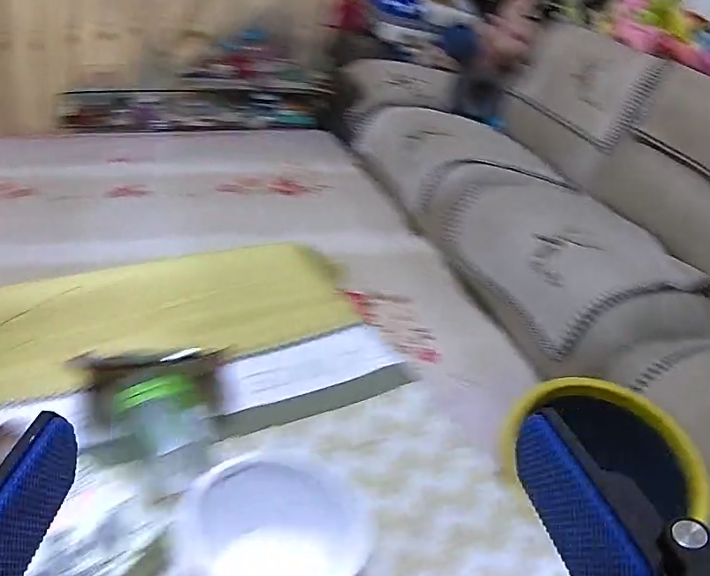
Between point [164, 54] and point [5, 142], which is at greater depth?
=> point [164, 54]
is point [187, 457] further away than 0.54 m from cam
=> No
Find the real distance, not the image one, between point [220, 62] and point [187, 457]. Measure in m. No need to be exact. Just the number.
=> 2.7
